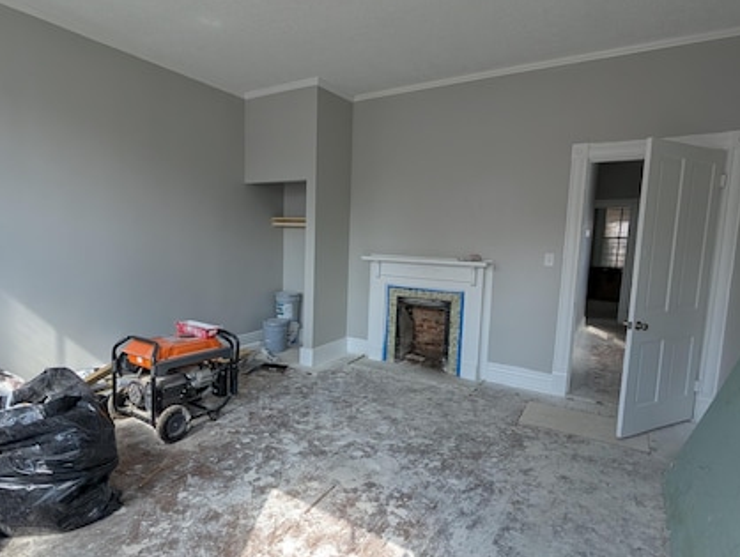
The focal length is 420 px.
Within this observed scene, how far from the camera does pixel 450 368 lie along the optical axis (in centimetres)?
440

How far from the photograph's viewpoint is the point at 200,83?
4.11 m

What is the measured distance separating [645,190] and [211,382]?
332cm

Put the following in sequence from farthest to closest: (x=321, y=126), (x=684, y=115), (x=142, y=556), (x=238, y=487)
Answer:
(x=321, y=126) → (x=684, y=115) → (x=238, y=487) → (x=142, y=556)

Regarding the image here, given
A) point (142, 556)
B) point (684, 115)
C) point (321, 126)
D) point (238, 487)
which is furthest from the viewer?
point (321, 126)

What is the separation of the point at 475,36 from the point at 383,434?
3.03 metres

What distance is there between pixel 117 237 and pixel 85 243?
0.27m

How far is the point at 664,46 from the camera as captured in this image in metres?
3.43

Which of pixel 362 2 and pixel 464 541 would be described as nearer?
pixel 464 541

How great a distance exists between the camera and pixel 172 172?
153 inches

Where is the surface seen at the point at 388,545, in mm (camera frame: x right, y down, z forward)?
(74, 1221, 1911)

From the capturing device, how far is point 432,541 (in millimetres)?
1962

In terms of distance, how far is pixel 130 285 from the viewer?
11.9 feet

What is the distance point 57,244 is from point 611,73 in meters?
4.57

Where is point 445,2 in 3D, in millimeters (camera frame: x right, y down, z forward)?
(465, -1773, 2826)

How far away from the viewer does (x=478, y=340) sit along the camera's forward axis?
4280 millimetres

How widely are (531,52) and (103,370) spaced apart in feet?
13.5

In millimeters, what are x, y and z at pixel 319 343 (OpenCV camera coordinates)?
(-567, 710, 4510)

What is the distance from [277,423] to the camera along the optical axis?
305cm

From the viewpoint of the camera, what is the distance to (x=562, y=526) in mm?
2138

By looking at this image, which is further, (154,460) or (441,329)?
(441,329)

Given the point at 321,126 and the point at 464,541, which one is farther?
the point at 321,126

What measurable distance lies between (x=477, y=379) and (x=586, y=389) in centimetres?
100
